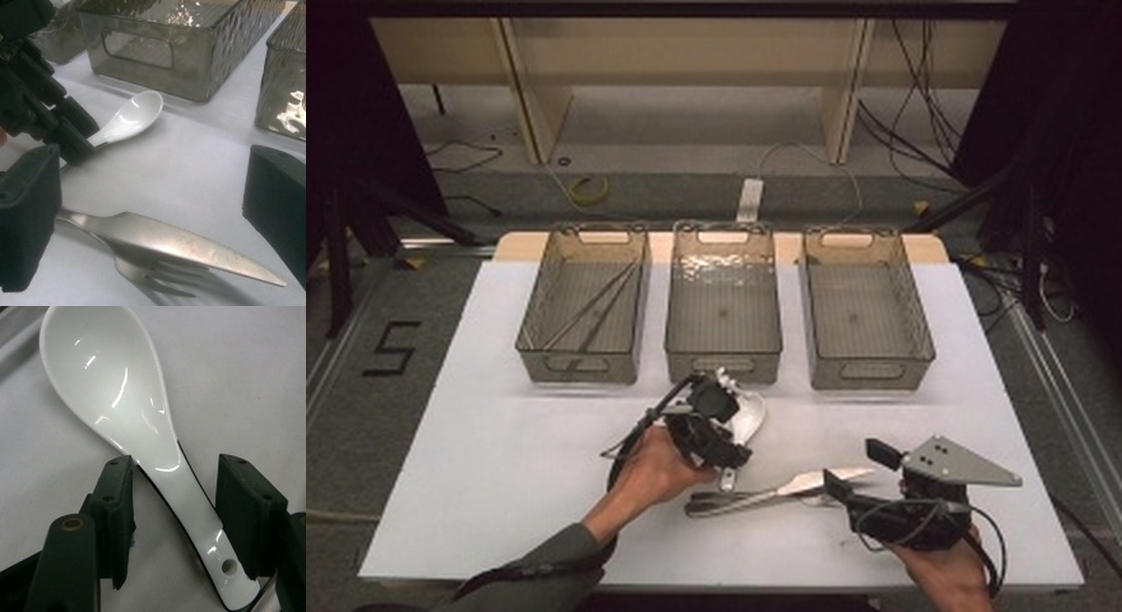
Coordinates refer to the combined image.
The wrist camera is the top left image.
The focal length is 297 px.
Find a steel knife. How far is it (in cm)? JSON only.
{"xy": [179, 245], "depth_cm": 19.0}
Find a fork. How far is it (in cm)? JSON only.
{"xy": [151, 276], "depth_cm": 17.8}
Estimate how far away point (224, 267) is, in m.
0.174
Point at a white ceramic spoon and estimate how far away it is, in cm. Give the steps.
Position in the image: (131, 116)
Endpoints: (107, 143), (160, 92)
Apparent size = √((160 − 107)² + (143 − 92)²) = 74 px
True size ≈ 6.8 cm
Depth = focal length × true size / apparent size = 297 × 6.8 / 74 = 27.3 cm
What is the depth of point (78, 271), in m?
0.187
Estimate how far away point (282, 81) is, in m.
0.214
